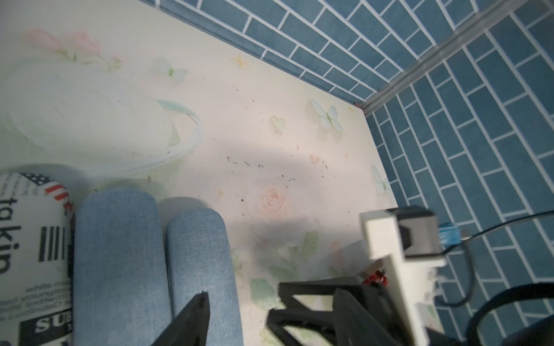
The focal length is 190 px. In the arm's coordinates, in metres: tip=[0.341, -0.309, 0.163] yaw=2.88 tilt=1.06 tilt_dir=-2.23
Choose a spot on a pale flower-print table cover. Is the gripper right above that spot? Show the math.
Pale flower-print table cover: at (289, 177)
Spot straight below the gripper: (191, 290)
Error right in the image: about 0.139 m
Error up in the image: about 0.168 m
Image right, in the arm's axes = (cos(yaw), sin(yaw)) = (cos(2.88), sin(2.88)) = (-0.966, 0.259)
Image up, in the arm's axes = (-sin(yaw), cos(yaw)) = (-0.259, -0.966)
Move = error right * image right + error up * image up = 0.139 * (-0.966, 0.259) + 0.168 * (-0.259, -0.966) = (-0.178, -0.126) m
Goal = tip + move = (0.341, -0.309) + (-0.178, -0.126) = (0.163, -0.435) m
Distance to move = sqrt((-0.178)^2 + (-0.126)^2) = 0.218 m
Lined up (within 0.02 m)? 0.218 >= 0.02, so no
